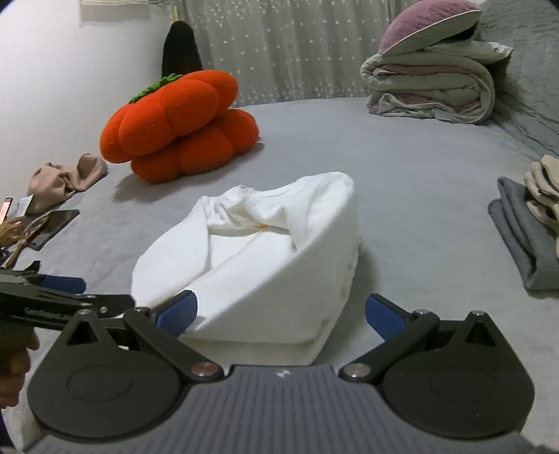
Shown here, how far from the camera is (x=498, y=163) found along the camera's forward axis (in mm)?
398

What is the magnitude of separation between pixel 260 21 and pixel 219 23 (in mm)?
461

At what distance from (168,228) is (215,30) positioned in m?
2.717

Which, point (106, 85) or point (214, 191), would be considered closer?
point (214, 191)

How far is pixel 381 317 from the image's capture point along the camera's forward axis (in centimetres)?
11.1

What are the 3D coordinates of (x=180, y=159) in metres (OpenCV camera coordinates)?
(-0.231, -0.163, 0.540)

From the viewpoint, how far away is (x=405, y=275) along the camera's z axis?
23.9 centimetres

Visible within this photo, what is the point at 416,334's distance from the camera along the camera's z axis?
0.071m

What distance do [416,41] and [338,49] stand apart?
1.710m

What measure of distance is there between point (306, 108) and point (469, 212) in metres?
0.974

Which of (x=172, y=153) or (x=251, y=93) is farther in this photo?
(x=251, y=93)

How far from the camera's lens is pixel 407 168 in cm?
43.9

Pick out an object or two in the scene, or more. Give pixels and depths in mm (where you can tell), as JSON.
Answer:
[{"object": "dark tablet", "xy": [52, 229]}, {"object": "beige garment", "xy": [66, 182], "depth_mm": 674}]

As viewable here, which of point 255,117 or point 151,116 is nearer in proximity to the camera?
point 151,116

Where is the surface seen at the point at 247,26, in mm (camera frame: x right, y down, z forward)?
(-343, -2034, 1953)

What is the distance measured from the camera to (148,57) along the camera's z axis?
6.513ft

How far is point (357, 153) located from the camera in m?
0.533

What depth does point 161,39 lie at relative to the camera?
2073 millimetres
